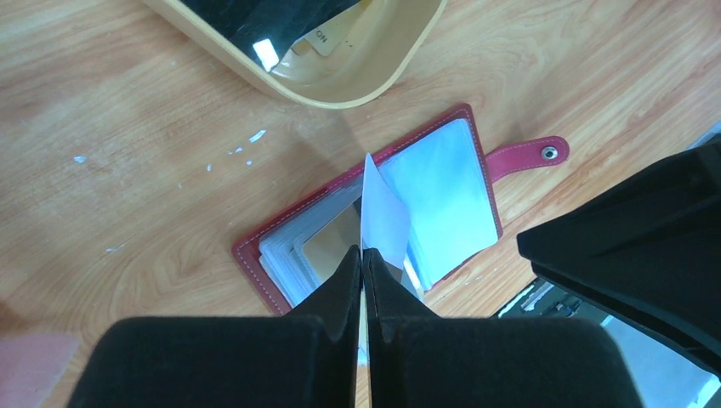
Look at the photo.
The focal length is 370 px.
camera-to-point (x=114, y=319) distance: 0.17 m
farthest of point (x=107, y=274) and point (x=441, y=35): Point (x=441, y=35)
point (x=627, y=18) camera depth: 0.27 m
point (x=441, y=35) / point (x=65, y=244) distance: 0.21 m
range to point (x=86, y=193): 0.15 m
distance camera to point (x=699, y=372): 0.58 m
